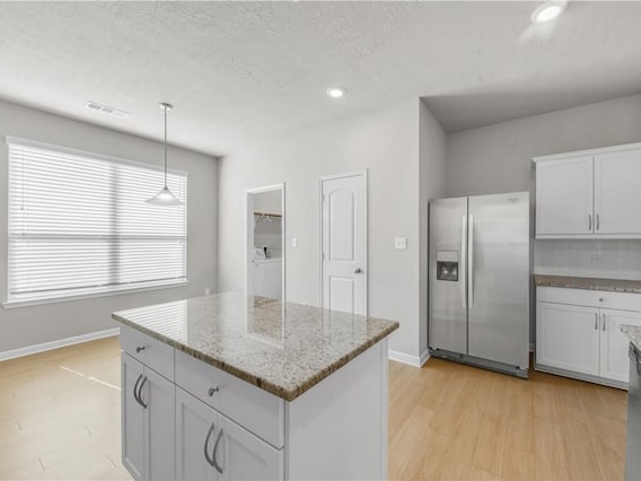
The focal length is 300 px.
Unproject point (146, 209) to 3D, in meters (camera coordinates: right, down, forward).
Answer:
(-2.51, -0.45, 4.45)

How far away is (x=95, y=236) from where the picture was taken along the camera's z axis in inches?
156

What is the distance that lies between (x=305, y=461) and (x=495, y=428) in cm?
175

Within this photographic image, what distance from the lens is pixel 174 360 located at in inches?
49.5

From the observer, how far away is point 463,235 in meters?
2.91

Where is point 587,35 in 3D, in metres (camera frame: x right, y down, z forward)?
(1.88, -1.44, 1.96)

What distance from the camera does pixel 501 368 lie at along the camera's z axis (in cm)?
278

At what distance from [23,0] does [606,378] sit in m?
5.04

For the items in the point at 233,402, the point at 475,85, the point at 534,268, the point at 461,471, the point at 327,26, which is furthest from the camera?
the point at 534,268

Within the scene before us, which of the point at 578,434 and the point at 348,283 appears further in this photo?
the point at 348,283

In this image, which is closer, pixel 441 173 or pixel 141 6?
pixel 141 6

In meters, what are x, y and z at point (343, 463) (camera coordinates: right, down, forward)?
(0.09, 0.81, 1.08)

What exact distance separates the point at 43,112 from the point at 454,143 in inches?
195

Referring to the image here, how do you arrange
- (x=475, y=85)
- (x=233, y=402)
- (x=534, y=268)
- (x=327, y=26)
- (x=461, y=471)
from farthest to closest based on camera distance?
1. (x=534, y=268)
2. (x=475, y=85)
3. (x=327, y=26)
4. (x=461, y=471)
5. (x=233, y=402)

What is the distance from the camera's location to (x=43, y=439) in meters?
2.03

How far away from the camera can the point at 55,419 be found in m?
2.25

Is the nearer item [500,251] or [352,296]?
[500,251]

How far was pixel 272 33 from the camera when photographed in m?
2.11

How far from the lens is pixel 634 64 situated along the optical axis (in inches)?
89.5

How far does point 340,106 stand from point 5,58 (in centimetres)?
283

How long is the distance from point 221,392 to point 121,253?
13.2 ft

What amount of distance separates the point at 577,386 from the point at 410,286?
5.36 ft

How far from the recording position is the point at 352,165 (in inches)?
136
